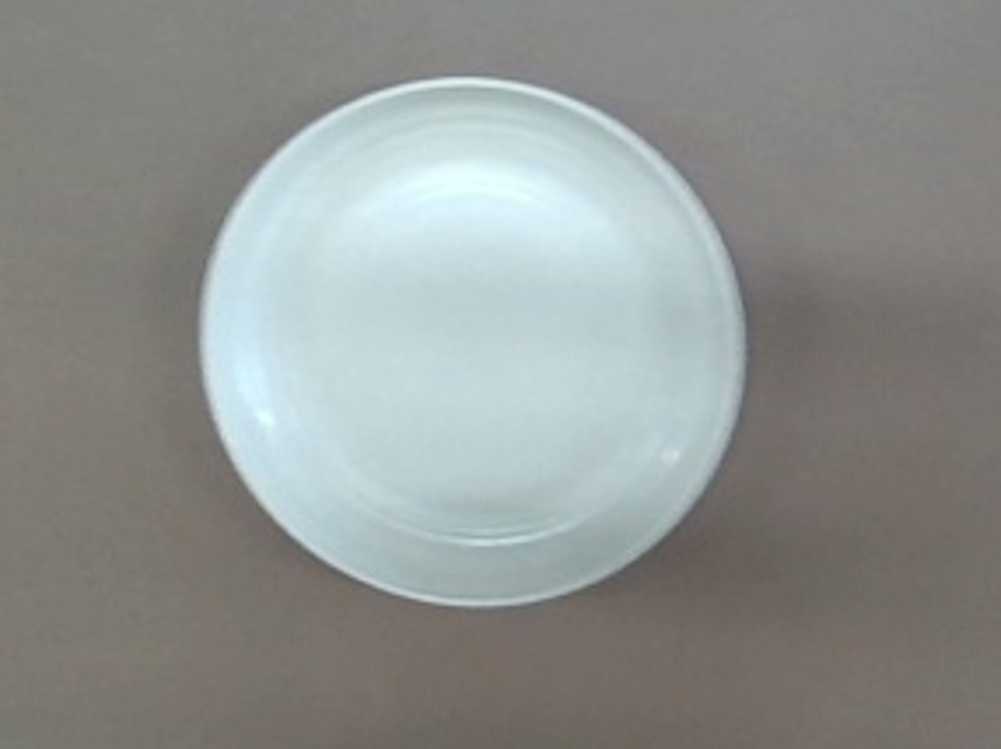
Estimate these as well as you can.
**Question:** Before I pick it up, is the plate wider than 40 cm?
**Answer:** No.

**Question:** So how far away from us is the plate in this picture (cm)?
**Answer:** 51.1 cm.

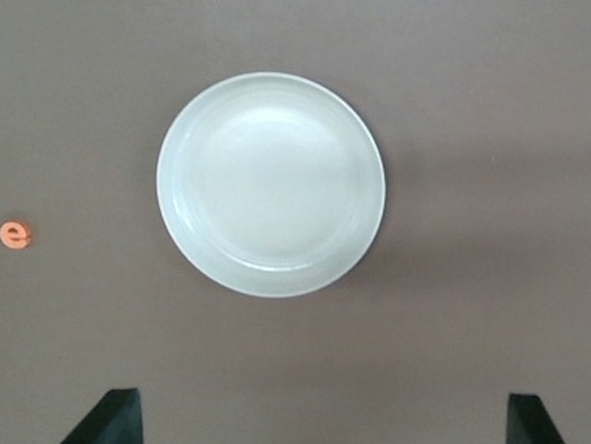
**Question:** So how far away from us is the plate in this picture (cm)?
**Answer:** 55.1 cm.

